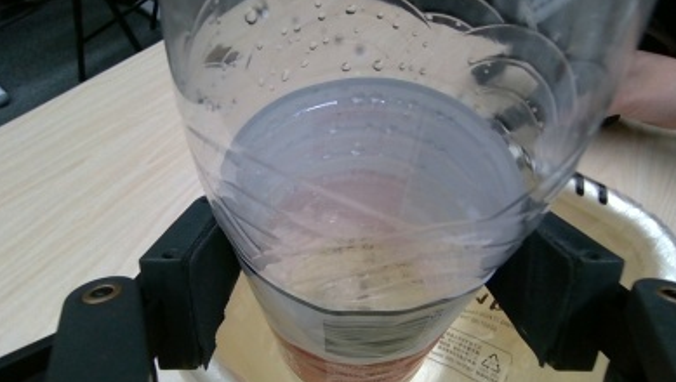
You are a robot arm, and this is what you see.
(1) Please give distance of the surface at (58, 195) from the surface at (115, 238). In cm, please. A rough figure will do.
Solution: 8 cm
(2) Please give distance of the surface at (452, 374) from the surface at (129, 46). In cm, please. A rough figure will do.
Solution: 175 cm
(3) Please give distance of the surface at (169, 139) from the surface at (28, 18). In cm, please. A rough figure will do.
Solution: 202 cm
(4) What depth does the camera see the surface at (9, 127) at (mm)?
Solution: 394 mm
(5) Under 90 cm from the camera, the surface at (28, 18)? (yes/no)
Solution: No
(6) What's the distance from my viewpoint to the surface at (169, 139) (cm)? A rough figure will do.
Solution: 39 cm
